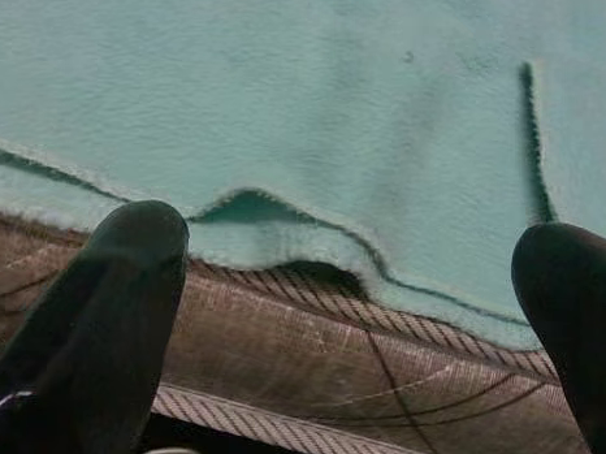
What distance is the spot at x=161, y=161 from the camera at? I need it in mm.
The camera is 160mm from the spot at x=161, y=161.
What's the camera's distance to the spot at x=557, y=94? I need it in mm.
About 220mm from the camera.
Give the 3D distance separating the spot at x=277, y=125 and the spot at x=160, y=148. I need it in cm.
~3.9cm
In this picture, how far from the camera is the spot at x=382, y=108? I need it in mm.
That's 190mm.
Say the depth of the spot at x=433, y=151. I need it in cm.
18.9cm.
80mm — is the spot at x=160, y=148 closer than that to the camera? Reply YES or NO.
NO
